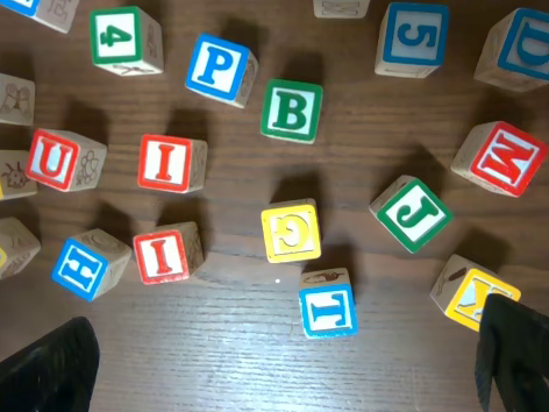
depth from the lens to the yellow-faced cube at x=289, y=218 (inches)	8
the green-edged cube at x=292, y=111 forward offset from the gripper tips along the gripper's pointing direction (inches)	5
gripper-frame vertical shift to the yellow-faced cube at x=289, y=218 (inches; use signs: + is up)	-1
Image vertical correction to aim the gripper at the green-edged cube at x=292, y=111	up
